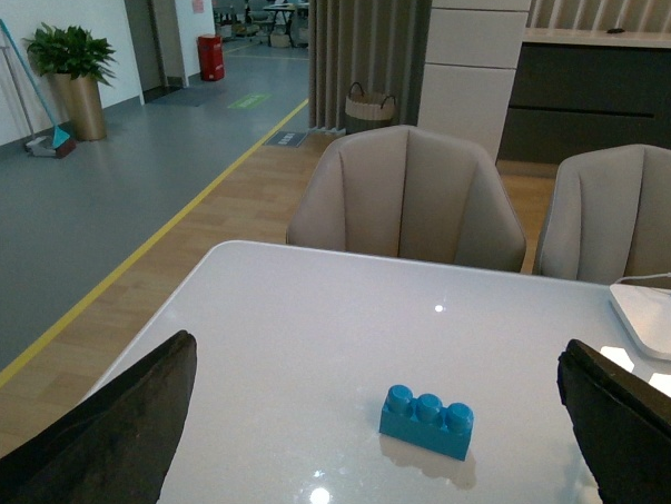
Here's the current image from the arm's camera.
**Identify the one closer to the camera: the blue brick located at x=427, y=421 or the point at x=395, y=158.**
blue brick located at x=427, y=421

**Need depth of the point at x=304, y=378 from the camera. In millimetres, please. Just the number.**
560

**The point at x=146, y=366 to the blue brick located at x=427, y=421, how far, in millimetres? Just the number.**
413

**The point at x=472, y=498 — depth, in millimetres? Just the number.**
426

